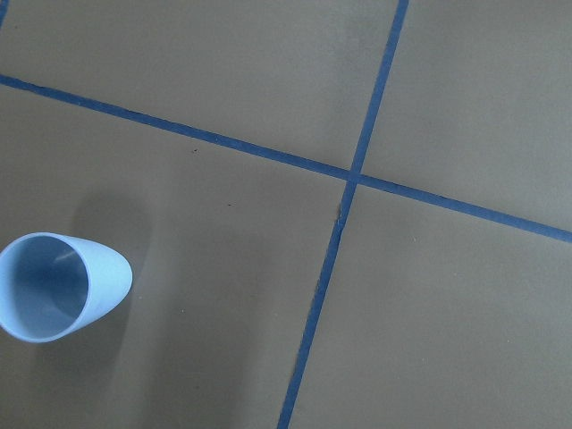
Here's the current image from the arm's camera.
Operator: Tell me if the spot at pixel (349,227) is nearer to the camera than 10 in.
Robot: no
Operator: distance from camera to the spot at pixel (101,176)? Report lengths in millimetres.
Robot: 411 mm
